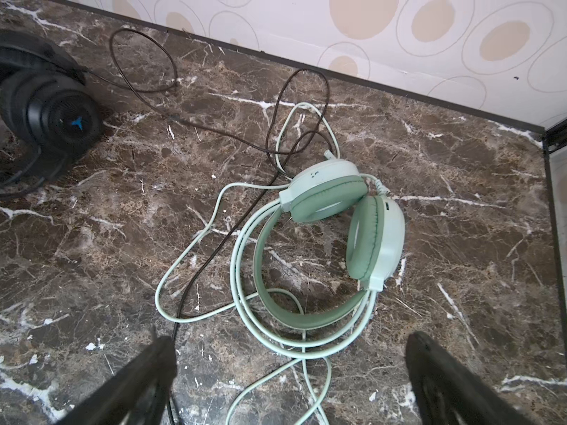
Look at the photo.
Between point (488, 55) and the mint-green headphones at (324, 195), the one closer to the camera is the mint-green headphones at (324, 195).
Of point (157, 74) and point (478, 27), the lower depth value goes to point (478, 27).
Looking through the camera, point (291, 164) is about 38.1 centimeters away.
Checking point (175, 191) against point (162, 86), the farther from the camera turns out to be point (162, 86).
